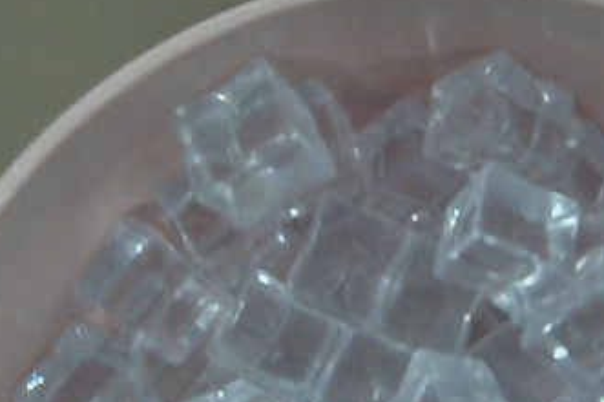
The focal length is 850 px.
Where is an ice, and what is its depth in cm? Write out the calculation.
Pixel: (254, 148)
Opposite edges: (192, 182), (309, 110)
Apparent size = √((309 - 192)² + (182 - 110)²) = 137 px
Actual size ≈ 2.8 cm
Depth = focal length × actual size / apparent size = 850 × 2.8 / 137 = 17.4 cm
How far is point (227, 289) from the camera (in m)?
0.184
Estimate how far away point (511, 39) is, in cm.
17.8
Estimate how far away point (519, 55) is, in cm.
18.2
